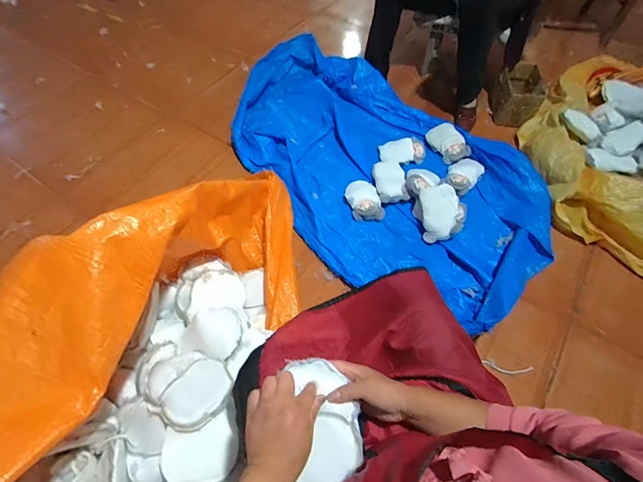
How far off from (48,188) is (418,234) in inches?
57.69

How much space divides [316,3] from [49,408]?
8.078ft

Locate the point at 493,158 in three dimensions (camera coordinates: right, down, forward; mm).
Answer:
(694, -333, 1323)

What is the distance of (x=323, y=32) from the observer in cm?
171.1

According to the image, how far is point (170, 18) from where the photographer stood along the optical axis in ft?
6.319

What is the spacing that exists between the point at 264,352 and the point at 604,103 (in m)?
1.749

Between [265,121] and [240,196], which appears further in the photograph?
[265,121]

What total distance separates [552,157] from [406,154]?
536 millimetres

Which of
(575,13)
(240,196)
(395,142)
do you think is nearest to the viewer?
(240,196)

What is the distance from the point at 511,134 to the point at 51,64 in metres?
2.351

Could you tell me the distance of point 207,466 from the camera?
64.2 cm

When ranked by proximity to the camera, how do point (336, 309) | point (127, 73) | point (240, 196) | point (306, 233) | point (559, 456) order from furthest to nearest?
point (127, 73), point (306, 233), point (240, 196), point (336, 309), point (559, 456)

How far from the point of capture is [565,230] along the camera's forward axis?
46.32 inches

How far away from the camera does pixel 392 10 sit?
1.276m

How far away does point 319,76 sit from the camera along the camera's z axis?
5.148ft

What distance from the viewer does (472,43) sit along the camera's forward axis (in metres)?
1.286

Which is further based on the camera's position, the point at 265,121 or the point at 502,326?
the point at 265,121

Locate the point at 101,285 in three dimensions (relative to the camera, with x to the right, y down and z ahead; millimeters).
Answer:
(-404, 82, 601)

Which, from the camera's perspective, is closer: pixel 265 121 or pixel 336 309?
pixel 336 309

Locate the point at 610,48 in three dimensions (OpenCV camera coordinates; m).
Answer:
(1.502, -1.003, 1.702)

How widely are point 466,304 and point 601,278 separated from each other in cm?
52.6

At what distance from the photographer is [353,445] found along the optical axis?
0.460 m

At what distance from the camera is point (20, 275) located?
1.922 feet
